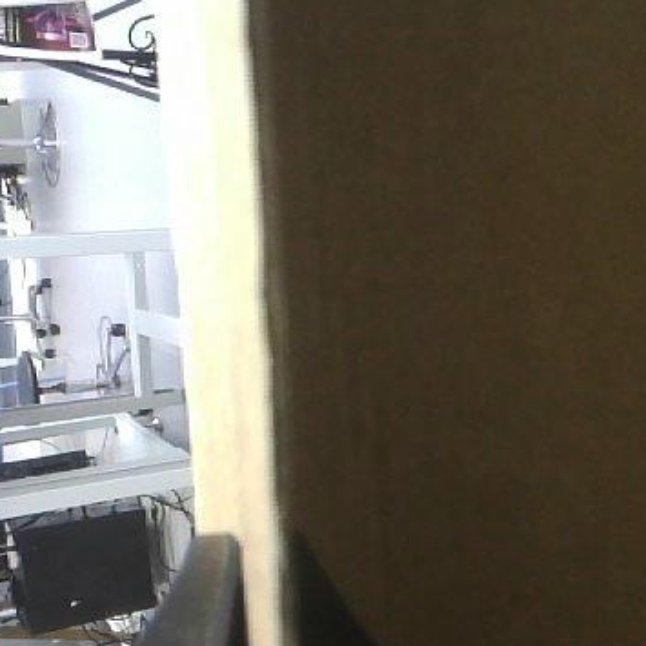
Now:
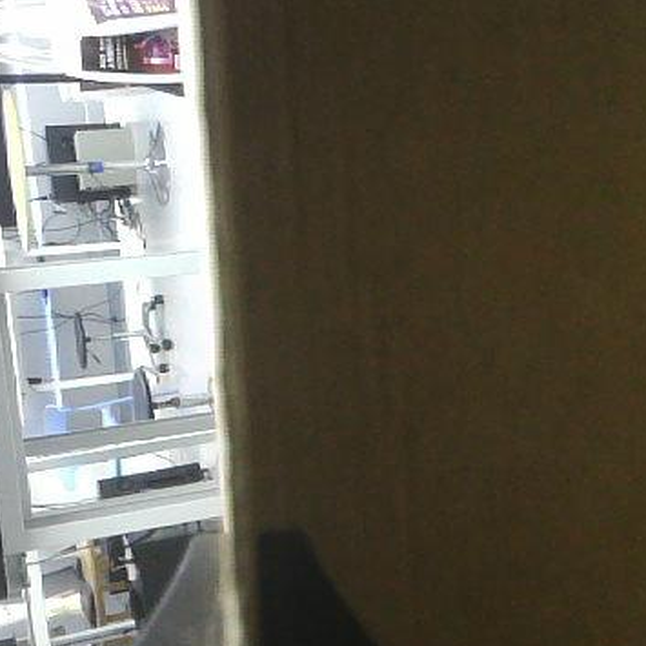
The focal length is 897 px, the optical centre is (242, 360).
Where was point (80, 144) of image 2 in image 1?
out of view
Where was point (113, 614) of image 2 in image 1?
out of view
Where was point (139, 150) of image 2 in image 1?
[27, 127]
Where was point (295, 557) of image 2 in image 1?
on the gripper
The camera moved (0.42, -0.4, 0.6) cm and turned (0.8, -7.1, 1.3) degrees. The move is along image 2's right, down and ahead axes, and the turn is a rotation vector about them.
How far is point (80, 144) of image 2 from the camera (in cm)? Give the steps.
In image 1: out of view, so can't triangulate
Estimated depth ~ 484.9 cm
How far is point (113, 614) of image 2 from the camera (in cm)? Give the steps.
In image 1: out of view, so can't triangulate
Estimated depth ~ 368.7 cm
